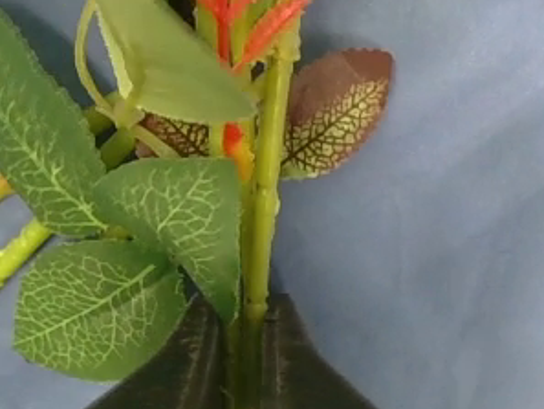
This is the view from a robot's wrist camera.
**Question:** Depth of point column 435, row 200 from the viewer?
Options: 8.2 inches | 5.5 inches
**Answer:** 5.5 inches

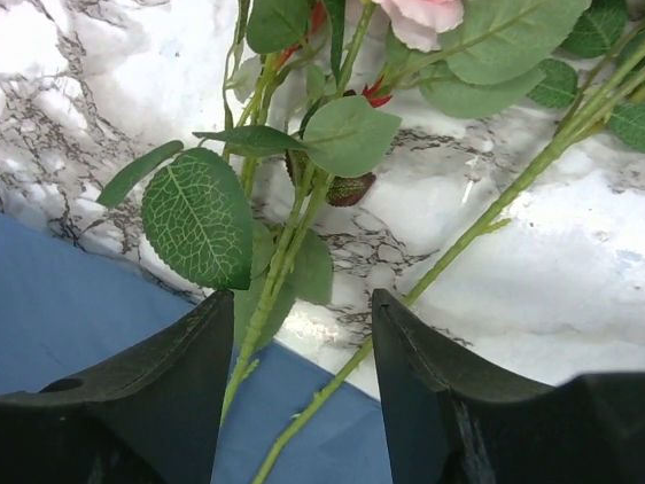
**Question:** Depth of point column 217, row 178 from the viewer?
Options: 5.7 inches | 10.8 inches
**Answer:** 5.7 inches

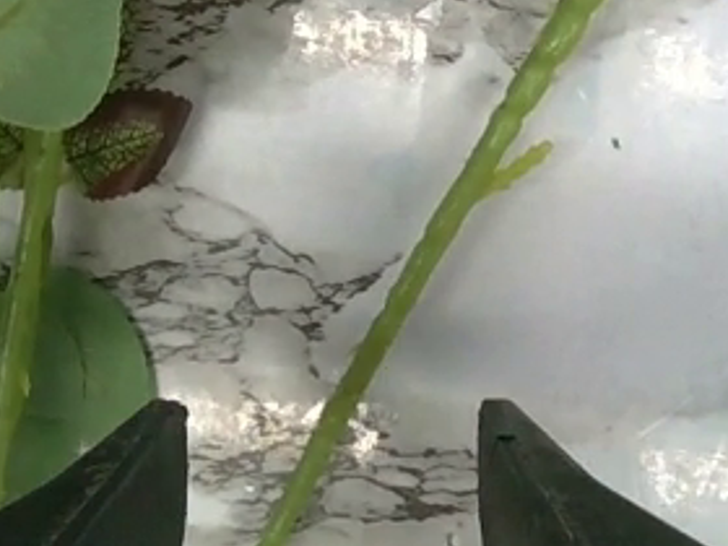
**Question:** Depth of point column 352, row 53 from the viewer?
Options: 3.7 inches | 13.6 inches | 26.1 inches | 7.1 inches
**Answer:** 7.1 inches

